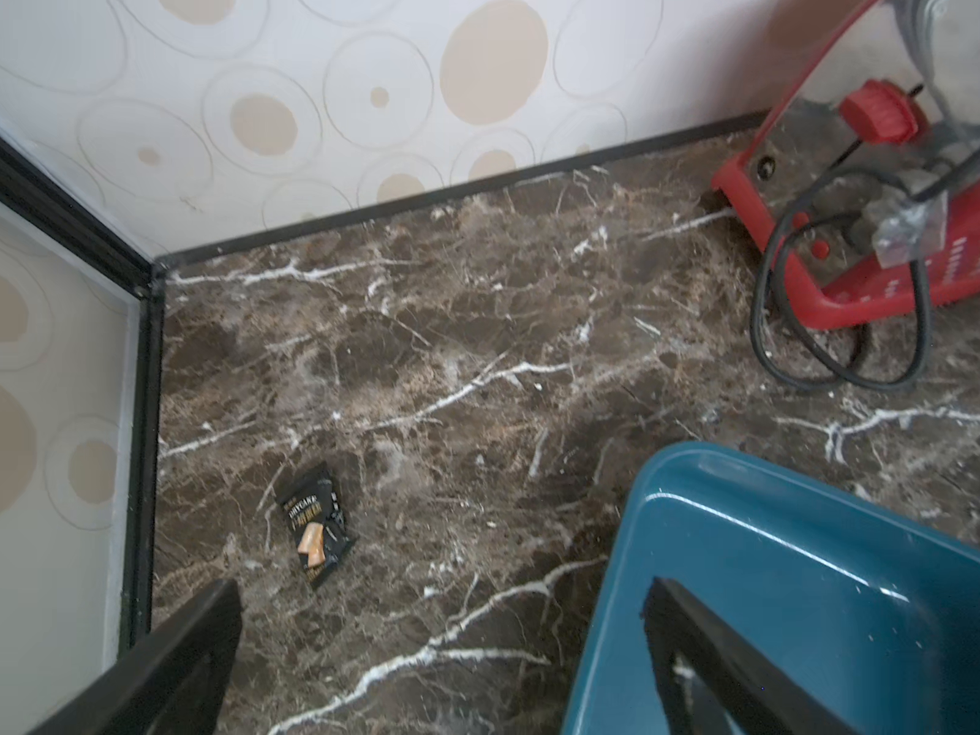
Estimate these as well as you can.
The small black packet @ (315, 523) - right of the hand or not? Return a boolean.
False
How far must I push the gripper forward so the fingertips line up with the small black packet @ (315, 523)?
178 millimetres
